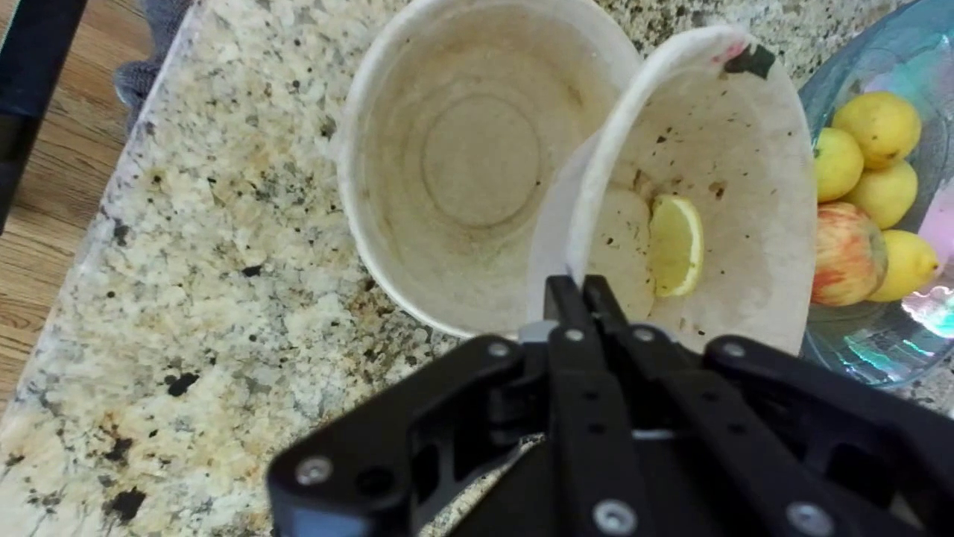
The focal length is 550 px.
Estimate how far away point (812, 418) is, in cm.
10.6
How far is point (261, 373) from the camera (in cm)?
34.0
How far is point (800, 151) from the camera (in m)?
0.219
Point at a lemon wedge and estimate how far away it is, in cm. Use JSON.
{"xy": [677, 246], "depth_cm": 23.8}
